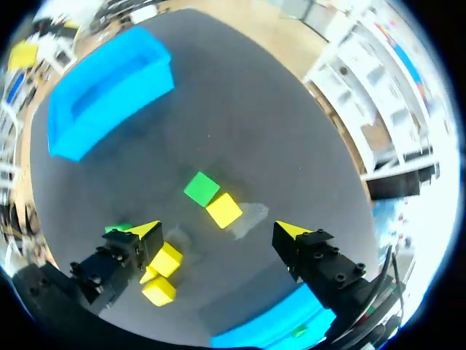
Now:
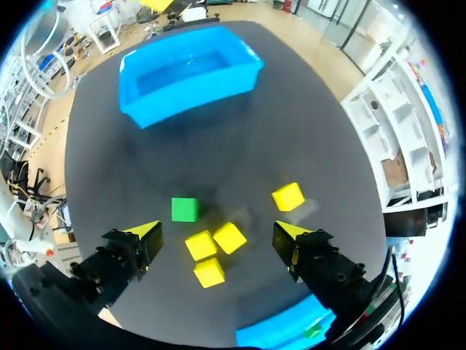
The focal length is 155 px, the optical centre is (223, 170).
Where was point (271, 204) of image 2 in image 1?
[207, 218]
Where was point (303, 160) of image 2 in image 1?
[240, 158]
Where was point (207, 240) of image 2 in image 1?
hidden
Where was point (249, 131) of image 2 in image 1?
[170, 138]
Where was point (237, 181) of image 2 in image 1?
[164, 198]
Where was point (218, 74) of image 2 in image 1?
[123, 87]
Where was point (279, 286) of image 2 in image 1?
[240, 296]
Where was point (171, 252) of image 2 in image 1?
hidden
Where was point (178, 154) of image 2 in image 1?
[108, 180]
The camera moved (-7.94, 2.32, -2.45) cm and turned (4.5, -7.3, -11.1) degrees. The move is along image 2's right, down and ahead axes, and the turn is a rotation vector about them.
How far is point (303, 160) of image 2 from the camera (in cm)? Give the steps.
Same point in image 1: (240, 158)
Lens distortion: too large to triangulate
Depth ≈ 22.6 cm
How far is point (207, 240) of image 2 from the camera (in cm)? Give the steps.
Same point in image 1: hidden, so can't triangulate
Depth ≈ 16.9 cm
